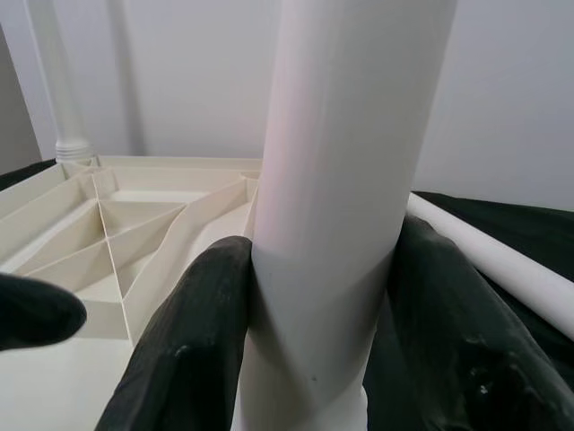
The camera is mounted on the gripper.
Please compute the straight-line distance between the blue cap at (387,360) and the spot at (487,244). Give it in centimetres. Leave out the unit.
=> Can't see any blue cap
